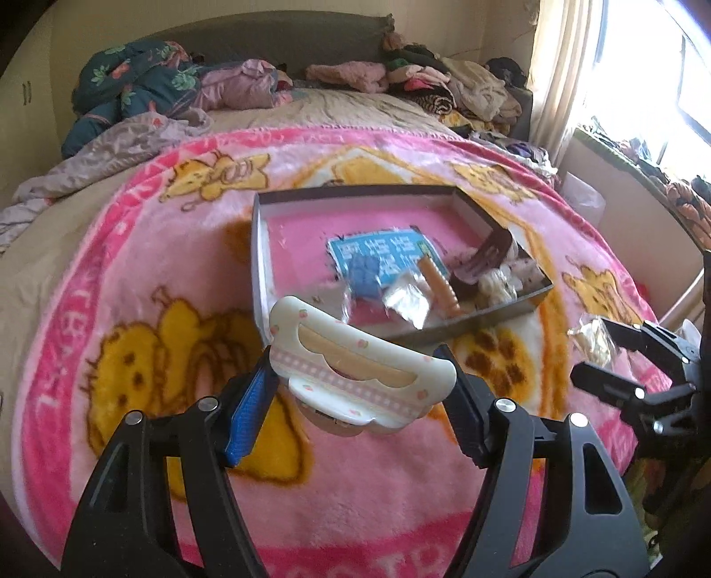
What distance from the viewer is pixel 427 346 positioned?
230mm

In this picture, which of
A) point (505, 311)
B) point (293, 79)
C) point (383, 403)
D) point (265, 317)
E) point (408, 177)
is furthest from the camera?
point (293, 79)

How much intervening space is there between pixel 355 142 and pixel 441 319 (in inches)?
20.11

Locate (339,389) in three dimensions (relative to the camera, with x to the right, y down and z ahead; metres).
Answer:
(-0.005, 0.037, 0.091)

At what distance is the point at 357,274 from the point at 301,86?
5.469 feet

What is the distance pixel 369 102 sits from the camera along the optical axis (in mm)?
1085

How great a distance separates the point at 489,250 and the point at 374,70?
1.606m

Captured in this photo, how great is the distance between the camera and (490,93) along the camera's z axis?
1.268 meters

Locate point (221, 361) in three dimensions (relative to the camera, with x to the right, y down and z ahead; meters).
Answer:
(-0.110, 0.063, 0.200)

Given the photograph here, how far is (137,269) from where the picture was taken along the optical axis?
0.820ft

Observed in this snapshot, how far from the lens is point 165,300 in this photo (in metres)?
0.228

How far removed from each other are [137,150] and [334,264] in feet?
2.300

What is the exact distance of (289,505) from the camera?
0.442ft

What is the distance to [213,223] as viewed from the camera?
0.319 m

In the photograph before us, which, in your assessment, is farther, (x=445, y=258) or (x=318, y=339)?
(x=445, y=258)

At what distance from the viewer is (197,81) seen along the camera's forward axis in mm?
770

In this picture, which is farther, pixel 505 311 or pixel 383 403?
pixel 505 311

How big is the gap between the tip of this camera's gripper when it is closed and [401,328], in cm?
10.5

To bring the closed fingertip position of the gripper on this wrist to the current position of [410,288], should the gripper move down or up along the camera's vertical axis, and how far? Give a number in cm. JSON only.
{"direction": "up", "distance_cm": 3.1}

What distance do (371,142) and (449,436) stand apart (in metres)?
0.631

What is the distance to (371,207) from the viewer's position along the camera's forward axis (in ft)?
1.230

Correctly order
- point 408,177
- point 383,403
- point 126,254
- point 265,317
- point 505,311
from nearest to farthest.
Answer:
point 383,403, point 265,317, point 505,311, point 126,254, point 408,177

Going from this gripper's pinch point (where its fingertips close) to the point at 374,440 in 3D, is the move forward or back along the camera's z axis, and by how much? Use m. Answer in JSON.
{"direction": "forward", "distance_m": 0.043}

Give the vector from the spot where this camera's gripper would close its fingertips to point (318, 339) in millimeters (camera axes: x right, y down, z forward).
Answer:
(-13, -14, -31)

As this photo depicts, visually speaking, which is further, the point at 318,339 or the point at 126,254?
the point at 126,254

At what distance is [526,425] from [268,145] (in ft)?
2.054

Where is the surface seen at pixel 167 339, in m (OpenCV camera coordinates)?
(-0.168, 0.050, 0.200)
